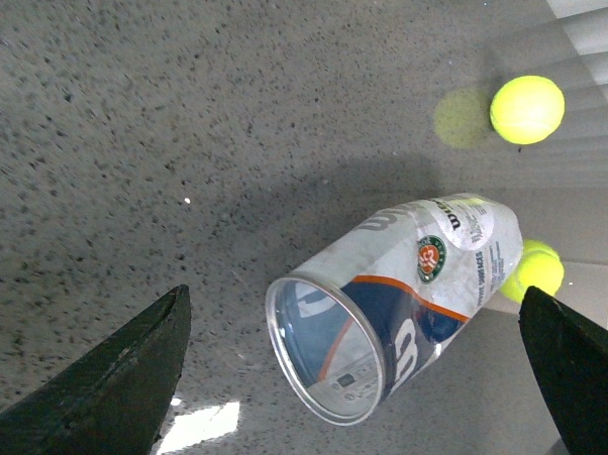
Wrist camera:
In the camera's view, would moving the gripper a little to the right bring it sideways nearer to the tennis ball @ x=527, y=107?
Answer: yes
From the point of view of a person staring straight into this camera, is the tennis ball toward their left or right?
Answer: left
